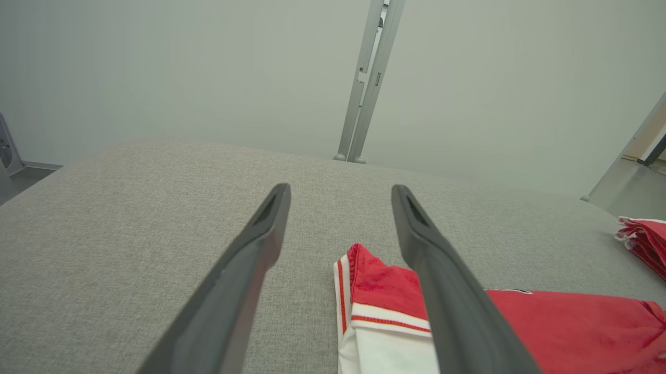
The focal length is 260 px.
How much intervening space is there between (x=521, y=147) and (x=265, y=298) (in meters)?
0.965

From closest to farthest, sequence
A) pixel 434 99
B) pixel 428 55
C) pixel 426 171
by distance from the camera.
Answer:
pixel 428 55 → pixel 434 99 → pixel 426 171

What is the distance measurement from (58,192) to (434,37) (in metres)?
0.808

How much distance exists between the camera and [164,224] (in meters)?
0.268

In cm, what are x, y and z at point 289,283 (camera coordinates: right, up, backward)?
(-3.9, -9.7, -23.7)

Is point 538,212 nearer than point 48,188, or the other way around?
point 48,188

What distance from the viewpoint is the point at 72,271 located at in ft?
0.681

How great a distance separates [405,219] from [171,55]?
2.572ft

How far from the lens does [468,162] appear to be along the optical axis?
86.6cm

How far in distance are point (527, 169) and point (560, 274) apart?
0.726 metres

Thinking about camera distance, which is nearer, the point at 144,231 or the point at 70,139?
the point at 144,231

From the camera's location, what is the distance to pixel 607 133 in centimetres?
84.0

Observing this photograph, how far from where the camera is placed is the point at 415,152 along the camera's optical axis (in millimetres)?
836

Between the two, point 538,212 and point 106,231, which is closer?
point 106,231

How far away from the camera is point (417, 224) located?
0.272 ft

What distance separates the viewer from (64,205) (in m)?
0.271

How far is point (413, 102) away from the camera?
2.458ft

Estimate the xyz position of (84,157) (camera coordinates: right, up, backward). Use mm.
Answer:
(-376, 33, -372)

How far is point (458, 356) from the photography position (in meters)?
0.054

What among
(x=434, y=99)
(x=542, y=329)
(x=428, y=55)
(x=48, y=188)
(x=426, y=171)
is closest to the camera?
(x=542, y=329)

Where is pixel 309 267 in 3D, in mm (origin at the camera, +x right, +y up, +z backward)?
(-22, -89, -254)

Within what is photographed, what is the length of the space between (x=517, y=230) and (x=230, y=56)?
734mm

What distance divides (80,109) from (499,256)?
1045mm
